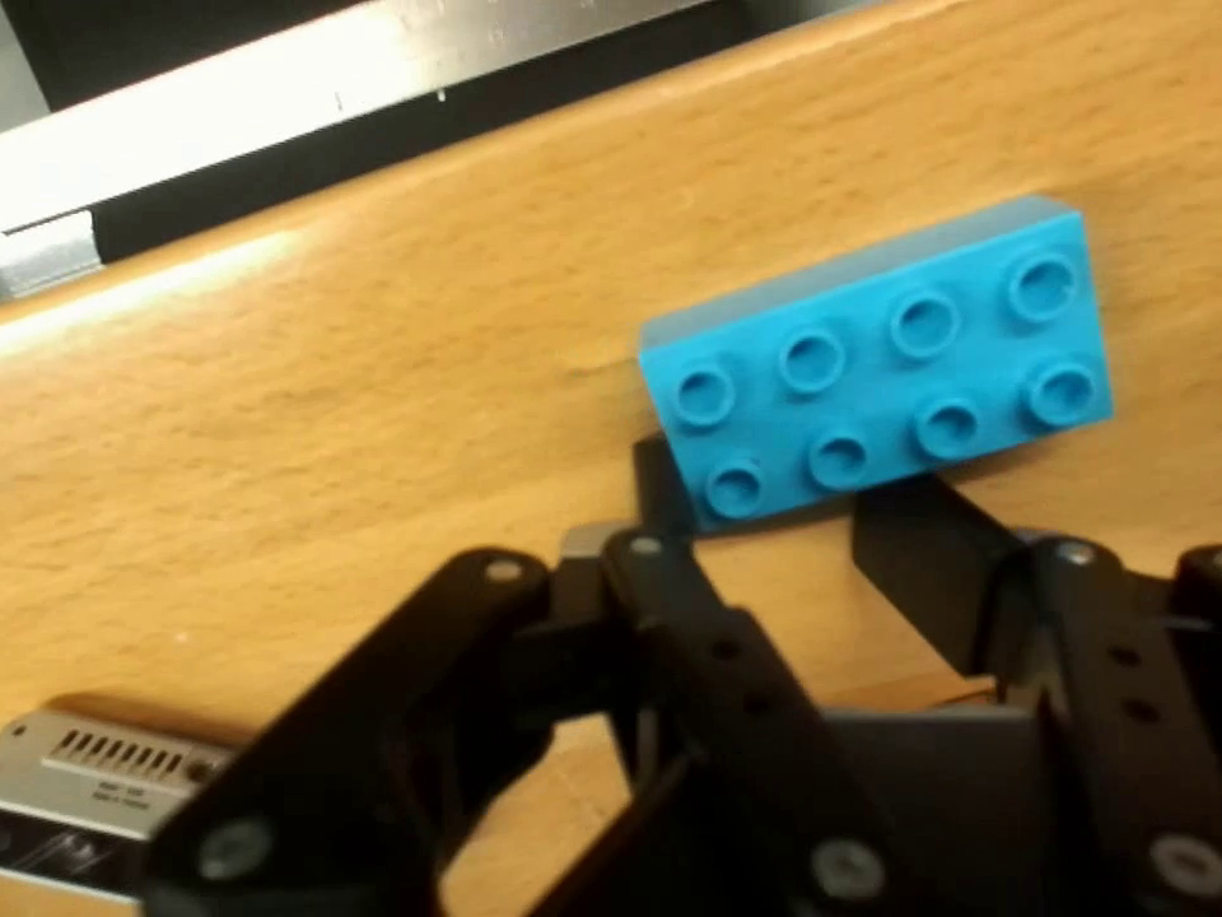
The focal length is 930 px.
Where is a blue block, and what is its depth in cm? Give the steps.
Location: (906, 358)
Edge pixels: (664, 430), (1095, 298)
Apparent span = √((1095 - 664)² + (430 - 298)²) = 451 px
Real span ≈ 6.4 cm
Depth = focal length · real span / apparent span = 930 · 6.4 / 451 = 13.2 cm
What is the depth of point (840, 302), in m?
0.14
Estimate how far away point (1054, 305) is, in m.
0.13
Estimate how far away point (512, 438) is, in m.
0.17
